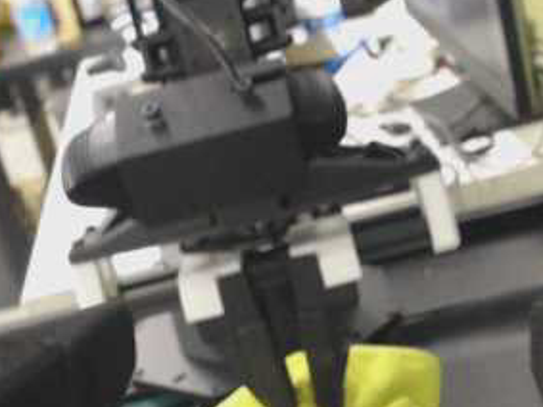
1. Okay, point (23, 381) versus point (246, 189): which one's closer to the camera?
point (23, 381)
2. Okay, point (315, 298) versus point (133, 269): which one's closer to the camera?
point (315, 298)
3. Work out how far point (114, 141) is from point (179, 189).
3.2 centimetres
4. Could you tell me how far apart point (23, 381) and point (246, 189) really are?
37.2 centimetres
5. i need the depth for point (179, 189)
48.4 centimetres
6. Distance from point (296, 114) to point (315, 298)?
7.1 centimetres
7. How far off is point (114, 141) from whoever took this picture?
49.0 centimetres
8. Depth to point (296, 114), please.
47.9 centimetres
